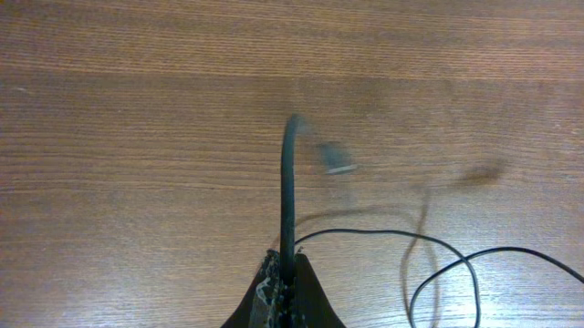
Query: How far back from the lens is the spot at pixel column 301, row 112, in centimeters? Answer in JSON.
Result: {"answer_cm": 27.4}
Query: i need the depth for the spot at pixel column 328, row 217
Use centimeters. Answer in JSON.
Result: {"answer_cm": 28.5}
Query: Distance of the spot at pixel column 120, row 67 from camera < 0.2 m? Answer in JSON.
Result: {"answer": false}
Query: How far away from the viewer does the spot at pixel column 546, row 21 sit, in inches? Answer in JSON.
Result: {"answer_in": 11.4}
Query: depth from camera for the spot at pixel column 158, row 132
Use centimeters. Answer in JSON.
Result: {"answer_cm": 26.3}
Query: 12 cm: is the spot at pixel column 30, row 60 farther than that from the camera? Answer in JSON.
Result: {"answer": true}
